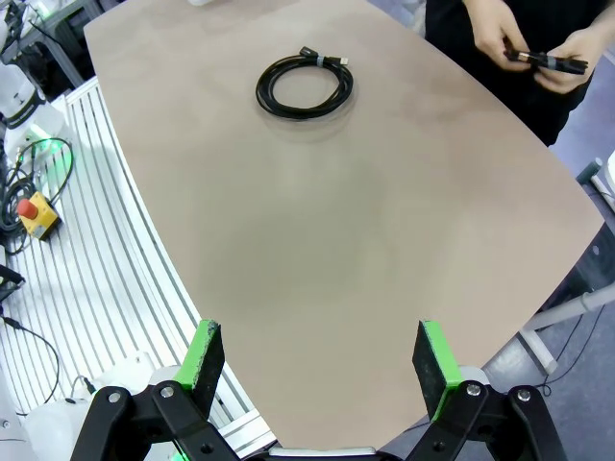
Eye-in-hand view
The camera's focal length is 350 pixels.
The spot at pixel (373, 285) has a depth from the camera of 417 millimetres.
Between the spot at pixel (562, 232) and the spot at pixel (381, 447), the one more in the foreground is the spot at pixel (381, 447).
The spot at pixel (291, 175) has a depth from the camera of 479 millimetres.
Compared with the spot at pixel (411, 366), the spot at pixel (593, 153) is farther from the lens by 1156 millimetres.
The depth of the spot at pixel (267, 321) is 407 millimetres.
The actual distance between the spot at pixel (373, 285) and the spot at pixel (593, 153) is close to 2076 millimetres.
